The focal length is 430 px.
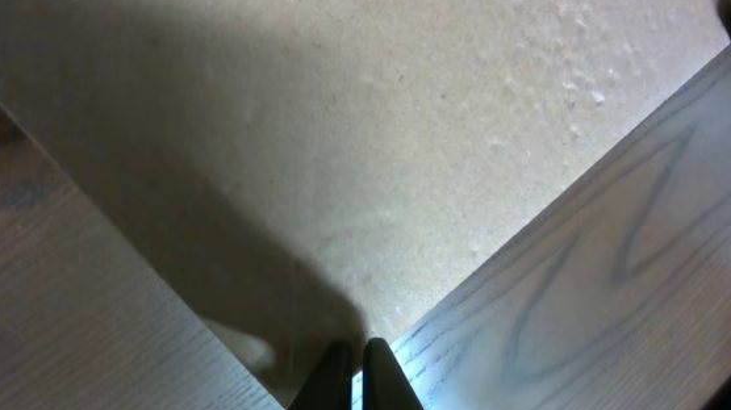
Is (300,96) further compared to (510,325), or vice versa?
(510,325)

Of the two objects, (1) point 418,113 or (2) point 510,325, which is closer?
(1) point 418,113

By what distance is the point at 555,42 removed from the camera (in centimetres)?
10.3

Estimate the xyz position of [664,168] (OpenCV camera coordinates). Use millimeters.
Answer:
(190, -23, 274)

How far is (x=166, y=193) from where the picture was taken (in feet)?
0.258

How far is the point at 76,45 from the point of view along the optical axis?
2.79 inches

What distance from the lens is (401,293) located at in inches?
3.80

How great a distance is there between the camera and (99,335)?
0.553 feet

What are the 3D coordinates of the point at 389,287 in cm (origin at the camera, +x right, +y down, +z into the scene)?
(0.5, 1.8, 9.5)

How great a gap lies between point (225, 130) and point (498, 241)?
0.221 ft

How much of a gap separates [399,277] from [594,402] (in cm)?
26.2

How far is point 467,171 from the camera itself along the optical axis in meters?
0.098

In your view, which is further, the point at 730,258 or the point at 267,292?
the point at 730,258

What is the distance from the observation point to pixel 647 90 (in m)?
0.115

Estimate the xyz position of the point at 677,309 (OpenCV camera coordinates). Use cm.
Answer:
(21.8, 7.3, 29.8)

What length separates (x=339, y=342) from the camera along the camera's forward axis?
89mm

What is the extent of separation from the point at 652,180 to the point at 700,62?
17.6cm

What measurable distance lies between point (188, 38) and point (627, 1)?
106mm

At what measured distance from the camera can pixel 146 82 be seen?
75mm

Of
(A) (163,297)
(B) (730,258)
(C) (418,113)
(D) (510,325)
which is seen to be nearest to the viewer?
(C) (418,113)

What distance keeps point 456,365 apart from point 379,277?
16.7 cm

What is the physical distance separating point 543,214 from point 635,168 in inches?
2.91

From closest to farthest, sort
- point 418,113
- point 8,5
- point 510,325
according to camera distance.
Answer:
point 8,5
point 418,113
point 510,325
